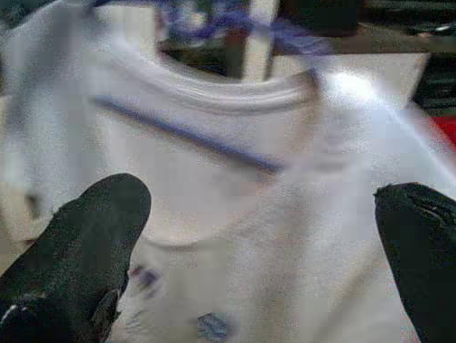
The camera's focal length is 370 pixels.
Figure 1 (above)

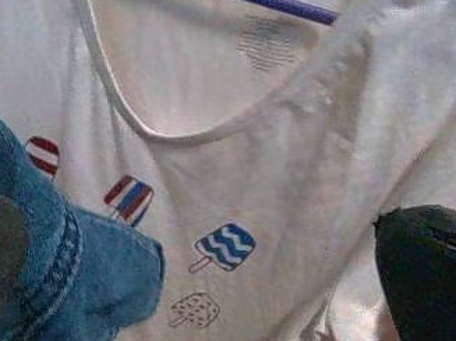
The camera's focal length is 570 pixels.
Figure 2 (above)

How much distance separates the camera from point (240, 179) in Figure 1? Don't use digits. Twenty-four centimetres
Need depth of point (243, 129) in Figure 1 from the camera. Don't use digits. Twenty-three centimetres
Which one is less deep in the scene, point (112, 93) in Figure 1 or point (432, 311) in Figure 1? Point (432, 311) in Figure 1
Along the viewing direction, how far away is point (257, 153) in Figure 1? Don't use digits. Twenty-three centimetres
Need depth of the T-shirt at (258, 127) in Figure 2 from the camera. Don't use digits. Thirty-five centimetres
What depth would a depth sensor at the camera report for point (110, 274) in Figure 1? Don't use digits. Eight centimetres
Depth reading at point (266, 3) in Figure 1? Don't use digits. Eighty-four centimetres
